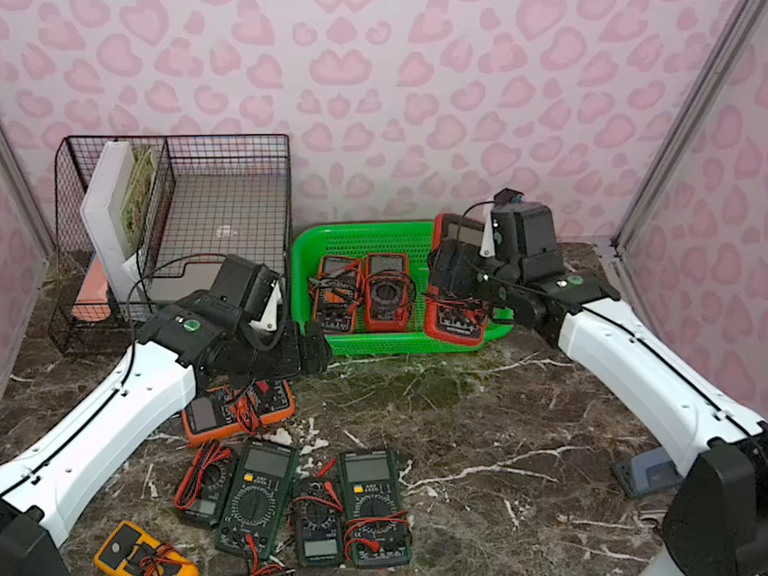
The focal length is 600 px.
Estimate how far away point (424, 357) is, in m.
1.057
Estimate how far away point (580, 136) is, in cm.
107.9
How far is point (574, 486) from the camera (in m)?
0.908
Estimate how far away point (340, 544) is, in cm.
82.9
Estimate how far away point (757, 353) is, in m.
0.919
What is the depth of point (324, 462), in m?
0.933
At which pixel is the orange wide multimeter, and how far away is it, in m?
(222, 412), 0.945 m
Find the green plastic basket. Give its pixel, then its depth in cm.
(309, 242), 114.0 cm
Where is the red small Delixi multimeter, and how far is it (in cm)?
(390, 290), 108.1 cm
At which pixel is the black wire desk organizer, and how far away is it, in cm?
(139, 223), 100.0 cm
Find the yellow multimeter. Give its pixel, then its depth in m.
(160, 575), 0.787 m
